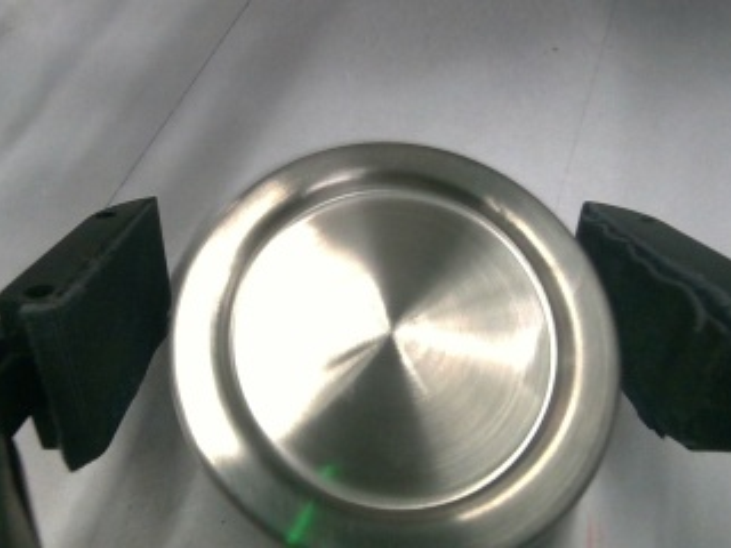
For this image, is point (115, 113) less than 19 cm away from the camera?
yep
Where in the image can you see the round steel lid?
(389, 341)
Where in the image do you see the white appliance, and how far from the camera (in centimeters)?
white appliance not visible
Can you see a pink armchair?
nope
